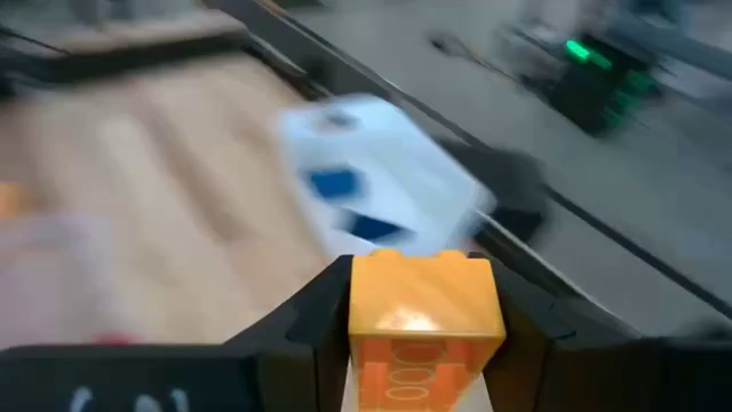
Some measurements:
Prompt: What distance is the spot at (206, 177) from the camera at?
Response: ~43 centimetres

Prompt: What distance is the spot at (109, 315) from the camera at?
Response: ~30 centimetres

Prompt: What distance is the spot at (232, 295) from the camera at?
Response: ~33 centimetres

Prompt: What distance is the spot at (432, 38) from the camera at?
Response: ~336 centimetres

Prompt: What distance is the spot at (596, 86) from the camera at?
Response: ~236 centimetres

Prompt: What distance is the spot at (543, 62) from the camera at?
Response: ~293 centimetres

